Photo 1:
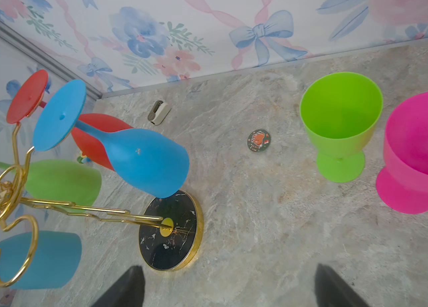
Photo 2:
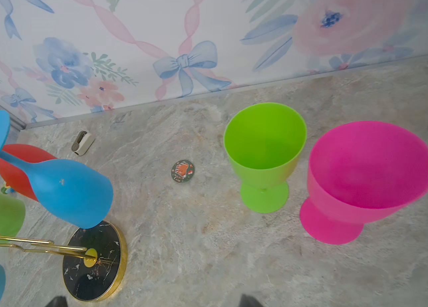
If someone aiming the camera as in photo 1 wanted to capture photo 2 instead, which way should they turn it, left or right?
right

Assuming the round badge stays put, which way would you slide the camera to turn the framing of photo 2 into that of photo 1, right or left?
left

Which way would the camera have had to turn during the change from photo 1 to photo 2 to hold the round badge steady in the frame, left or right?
left

